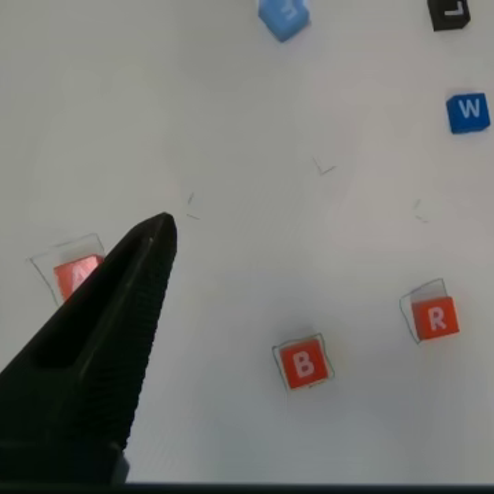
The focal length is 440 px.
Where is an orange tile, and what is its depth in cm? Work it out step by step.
Pixel: (302, 356)
Edge pixels: (283, 370), (325, 357)
Apparent span = √((325 - 283)² + (370 - 357)²) = 44 px
True span ≈ 3.2 cm
Distance = focal length · true span / apparent span = 440 · 3.2 / 44 = 32.0 cm
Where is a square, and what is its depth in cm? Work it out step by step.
Pixel: (437, 323)
Edge pixels: (415, 322), (455, 314)
Apparent span = √((455 - 415)² + (322 - 314)²) = 41 px
True span ≈ 3.3 cm
Distance = focal length · true span / apparent span = 440 · 3.3 / 41 = 35.4 cm
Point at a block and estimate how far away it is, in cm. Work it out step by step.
Pixel: (292, 22)
Edge pixels: (264, 21), (308, 21)
Apparent span = 308 - 264 = 44 px
True span ≈ 3.6 cm
Distance = focal length · true span / apparent span = 440 · 3.6 / 44 = 36.0 cm
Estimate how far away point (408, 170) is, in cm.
37.5
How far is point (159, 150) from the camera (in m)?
0.342
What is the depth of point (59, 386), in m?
0.071
